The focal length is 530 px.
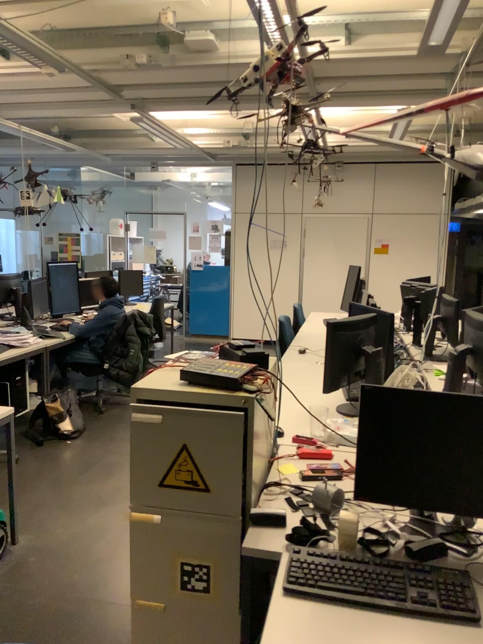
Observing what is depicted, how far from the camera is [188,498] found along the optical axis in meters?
1.67

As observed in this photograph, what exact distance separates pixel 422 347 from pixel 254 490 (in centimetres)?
267

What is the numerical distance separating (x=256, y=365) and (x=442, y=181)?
210 cm

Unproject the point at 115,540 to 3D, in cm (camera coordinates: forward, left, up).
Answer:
(279, 65, -118)

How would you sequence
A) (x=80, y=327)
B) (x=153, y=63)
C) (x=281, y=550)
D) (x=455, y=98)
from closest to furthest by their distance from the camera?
(x=281, y=550) < (x=455, y=98) < (x=153, y=63) < (x=80, y=327)

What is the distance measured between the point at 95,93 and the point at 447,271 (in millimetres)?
3176

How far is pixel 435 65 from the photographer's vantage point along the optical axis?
360cm

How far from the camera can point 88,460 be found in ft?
12.6

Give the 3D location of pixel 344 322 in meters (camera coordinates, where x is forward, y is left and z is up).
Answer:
(2.68, -0.52, -0.04)

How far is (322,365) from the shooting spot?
2600mm

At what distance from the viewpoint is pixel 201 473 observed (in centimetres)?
165

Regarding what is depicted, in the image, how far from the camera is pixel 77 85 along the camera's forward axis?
4.26 metres

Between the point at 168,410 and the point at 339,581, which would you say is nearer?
the point at 339,581

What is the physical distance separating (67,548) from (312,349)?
1.60 meters

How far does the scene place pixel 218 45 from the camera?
373 centimetres

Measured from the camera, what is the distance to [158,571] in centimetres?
174

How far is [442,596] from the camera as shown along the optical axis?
1.26m

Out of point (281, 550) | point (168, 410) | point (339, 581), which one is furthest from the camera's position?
point (168, 410)

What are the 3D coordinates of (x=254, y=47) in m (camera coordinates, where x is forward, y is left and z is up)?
(3.68, -0.09, 1.84)

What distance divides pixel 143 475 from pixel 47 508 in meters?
1.76

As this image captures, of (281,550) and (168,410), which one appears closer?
(281,550)

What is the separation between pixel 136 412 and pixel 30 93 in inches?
147
